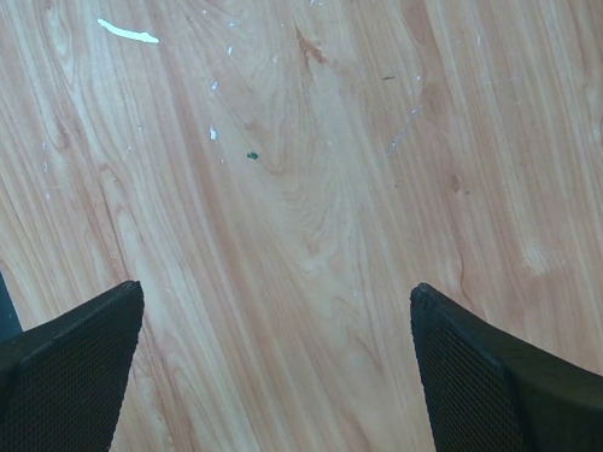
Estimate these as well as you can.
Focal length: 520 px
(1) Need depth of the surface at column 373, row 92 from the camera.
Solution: Depth: 29.2 centimeters.
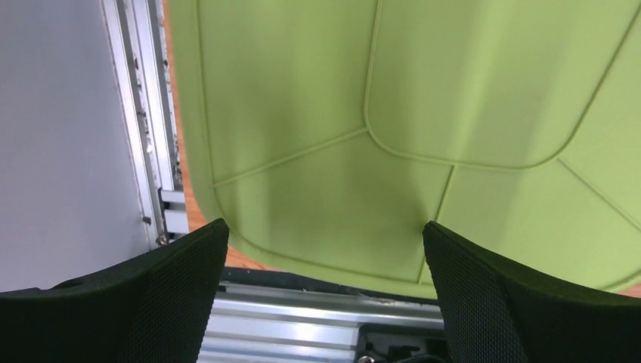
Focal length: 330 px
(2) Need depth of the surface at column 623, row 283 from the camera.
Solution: Depth: 15.4 centimeters.
